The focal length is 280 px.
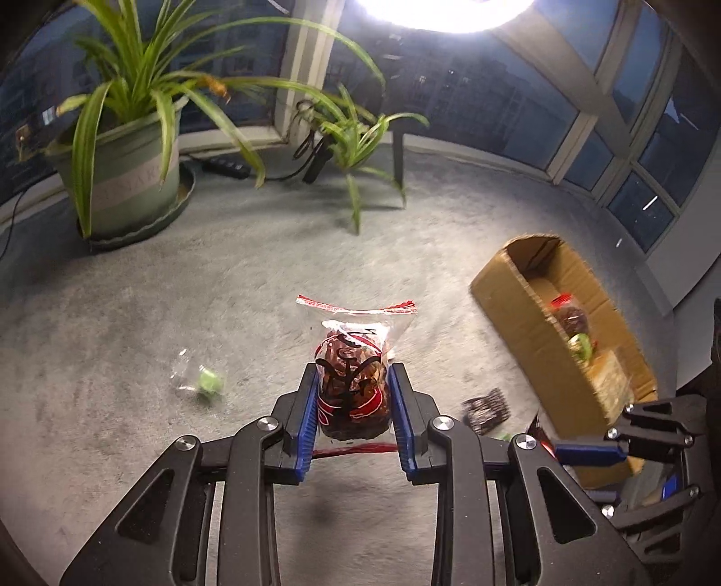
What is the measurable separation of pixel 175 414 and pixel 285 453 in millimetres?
117

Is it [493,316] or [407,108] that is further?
[407,108]

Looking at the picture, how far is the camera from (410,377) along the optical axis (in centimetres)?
19.4

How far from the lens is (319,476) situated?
13.9 centimetres

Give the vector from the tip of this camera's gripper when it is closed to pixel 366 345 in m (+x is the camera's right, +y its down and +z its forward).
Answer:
(0.004, -0.017, -0.024)

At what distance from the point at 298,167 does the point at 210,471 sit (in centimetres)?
35.5

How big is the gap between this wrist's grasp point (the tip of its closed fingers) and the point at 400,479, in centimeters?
8.6

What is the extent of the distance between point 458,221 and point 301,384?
1.063 feet

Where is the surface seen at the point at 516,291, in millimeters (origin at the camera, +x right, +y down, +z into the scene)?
(135, -6, 204)

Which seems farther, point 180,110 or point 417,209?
point 417,209

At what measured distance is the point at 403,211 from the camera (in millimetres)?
323

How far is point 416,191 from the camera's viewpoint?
36.6 cm

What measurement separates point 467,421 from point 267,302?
17.7 centimetres

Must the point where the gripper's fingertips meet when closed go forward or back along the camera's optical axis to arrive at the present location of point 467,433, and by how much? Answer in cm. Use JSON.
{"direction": "back", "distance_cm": 6.0}

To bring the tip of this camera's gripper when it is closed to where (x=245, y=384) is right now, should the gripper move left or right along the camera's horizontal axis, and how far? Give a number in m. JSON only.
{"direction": "left", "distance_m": 0.070}

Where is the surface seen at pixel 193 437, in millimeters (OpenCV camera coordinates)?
(-50, 43, 67)

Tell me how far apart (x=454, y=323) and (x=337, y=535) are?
0.192 m

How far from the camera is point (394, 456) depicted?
156 millimetres

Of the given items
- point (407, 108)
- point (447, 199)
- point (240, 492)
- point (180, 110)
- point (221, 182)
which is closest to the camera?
point (240, 492)

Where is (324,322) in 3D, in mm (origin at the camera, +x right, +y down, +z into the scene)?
(-14, 10, 121)

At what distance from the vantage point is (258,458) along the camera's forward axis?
6.3cm

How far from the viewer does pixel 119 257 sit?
0.611ft

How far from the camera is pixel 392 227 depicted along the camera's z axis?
297 millimetres

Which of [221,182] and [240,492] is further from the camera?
[221,182]

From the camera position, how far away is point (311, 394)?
3.87 inches

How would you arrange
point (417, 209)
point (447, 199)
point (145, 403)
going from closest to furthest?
1. point (145, 403)
2. point (417, 209)
3. point (447, 199)

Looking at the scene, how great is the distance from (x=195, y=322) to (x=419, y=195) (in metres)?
0.319
